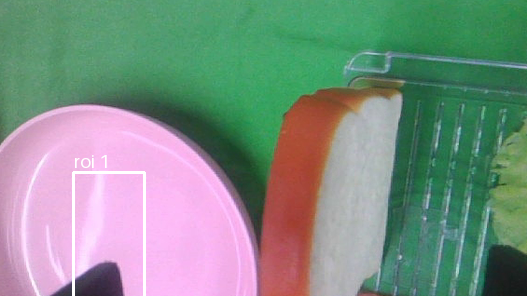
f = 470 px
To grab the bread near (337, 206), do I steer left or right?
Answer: Right
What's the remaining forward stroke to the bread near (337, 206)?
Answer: 50 millimetres
